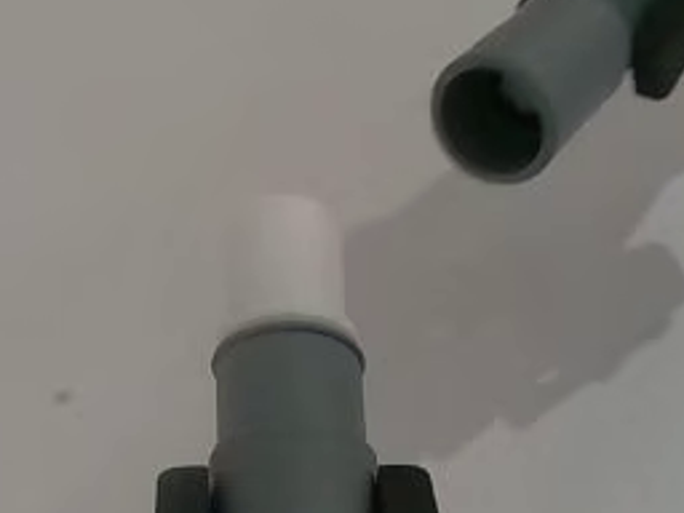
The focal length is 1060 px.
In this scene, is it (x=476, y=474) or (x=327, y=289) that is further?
(x=476, y=474)

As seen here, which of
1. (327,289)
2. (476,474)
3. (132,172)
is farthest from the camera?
(132,172)

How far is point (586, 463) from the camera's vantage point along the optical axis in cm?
28.7

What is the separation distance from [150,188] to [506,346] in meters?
0.144

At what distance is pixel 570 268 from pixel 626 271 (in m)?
0.017

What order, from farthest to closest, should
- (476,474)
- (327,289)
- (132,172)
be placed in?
(132,172), (476,474), (327,289)

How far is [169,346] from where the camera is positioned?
323mm

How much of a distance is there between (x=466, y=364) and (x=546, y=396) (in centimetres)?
2.5

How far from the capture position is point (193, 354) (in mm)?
320

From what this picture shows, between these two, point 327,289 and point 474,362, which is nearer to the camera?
point 327,289

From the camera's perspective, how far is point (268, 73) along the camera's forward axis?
0.432m

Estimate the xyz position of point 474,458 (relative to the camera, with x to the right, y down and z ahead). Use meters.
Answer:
(0.036, 0.056, 0.288)

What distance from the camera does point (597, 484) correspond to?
282 millimetres

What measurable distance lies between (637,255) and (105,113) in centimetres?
20.8

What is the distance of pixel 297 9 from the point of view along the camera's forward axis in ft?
1.521

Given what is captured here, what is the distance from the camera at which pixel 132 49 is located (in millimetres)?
451

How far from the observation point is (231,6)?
46.9 cm

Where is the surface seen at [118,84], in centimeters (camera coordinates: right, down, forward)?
(-9.1, -6.9, 43.1)

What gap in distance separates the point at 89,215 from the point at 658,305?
0.193 meters

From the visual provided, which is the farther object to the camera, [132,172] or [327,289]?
[132,172]

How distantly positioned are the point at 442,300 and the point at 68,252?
0.128 meters

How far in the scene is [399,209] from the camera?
367 millimetres

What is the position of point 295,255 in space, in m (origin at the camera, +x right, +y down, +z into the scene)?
(-0.007, 0.000, 0.167)
